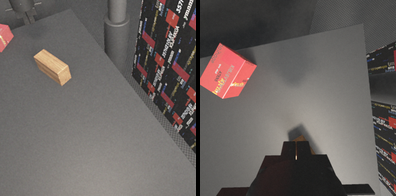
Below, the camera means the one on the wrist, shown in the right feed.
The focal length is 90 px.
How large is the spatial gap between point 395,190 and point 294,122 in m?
0.953

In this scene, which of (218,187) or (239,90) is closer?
(239,90)

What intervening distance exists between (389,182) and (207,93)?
1.135 m

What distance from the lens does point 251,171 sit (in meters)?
0.229

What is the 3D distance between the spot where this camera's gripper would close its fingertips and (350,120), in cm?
16.5

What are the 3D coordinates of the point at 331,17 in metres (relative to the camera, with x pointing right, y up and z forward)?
(0.267, 0.646, 0.762)

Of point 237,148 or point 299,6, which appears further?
point 299,6

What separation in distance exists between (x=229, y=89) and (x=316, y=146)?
0.706 feet

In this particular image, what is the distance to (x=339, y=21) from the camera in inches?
30.21

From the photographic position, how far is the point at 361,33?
191 millimetres

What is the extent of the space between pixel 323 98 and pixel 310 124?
0.212 feet

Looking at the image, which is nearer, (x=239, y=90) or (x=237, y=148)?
(x=239, y=90)

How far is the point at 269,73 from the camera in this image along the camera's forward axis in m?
0.199

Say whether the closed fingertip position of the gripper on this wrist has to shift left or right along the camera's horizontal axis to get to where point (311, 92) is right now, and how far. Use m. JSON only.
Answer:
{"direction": "right", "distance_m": 0.031}

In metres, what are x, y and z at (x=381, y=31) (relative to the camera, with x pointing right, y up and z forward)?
(0.693, 0.550, 0.783)

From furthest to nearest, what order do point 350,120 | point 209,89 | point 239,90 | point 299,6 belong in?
point 299,6
point 350,120
point 239,90
point 209,89

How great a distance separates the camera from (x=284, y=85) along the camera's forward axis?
20.3 centimetres

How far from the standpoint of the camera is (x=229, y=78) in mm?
155

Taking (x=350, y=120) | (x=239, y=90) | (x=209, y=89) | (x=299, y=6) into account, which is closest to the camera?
(x=209, y=89)

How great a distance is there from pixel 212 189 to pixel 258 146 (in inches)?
6.44

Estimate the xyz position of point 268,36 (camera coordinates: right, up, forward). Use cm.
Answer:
(-19.1, 40.1, 61.6)

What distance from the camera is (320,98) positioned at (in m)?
0.208

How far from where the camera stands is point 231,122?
0.694ft

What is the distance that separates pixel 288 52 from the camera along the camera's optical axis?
0.194 m

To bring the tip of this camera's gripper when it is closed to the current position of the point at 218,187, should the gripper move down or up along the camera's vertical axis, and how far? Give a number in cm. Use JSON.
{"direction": "down", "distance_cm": 17.0}

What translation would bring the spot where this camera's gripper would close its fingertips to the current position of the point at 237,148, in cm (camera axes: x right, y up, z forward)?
(-13.9, -6.6, 11.5)

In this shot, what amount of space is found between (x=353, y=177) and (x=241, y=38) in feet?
2.689
